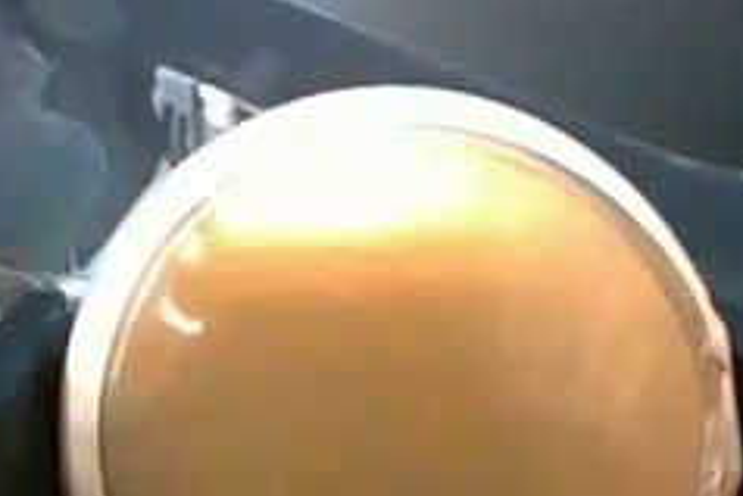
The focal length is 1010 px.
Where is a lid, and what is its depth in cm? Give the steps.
Pixel: (401, 410)
Edge pixels: (67, 403), (732, 403)
Size in pixels = 732 - 67 = 665 px
True size: about 5.9 cm
Distance from the camera = focal length * true size / size in pixels = 1010 * 5.9 / 665 = 9.0 cm
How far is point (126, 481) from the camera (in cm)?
9.3
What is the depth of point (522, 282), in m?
0.098
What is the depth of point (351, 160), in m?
0.099
